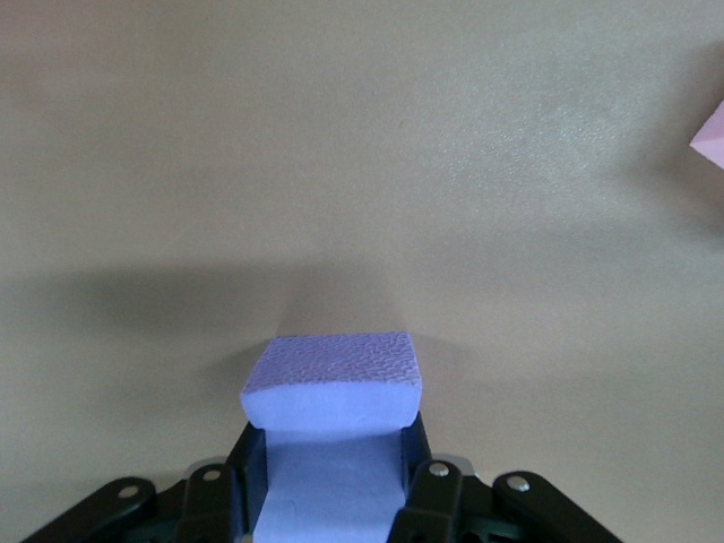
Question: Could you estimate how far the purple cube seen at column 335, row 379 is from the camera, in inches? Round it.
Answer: 6 in

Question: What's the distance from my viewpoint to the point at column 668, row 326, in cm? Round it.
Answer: 19 cm

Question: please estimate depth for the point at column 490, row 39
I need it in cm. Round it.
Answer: 18 cm

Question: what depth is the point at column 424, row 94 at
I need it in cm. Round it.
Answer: 18 cm

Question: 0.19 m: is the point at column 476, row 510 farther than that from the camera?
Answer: no

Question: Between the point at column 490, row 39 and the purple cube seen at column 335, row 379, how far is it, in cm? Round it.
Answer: 15 cm

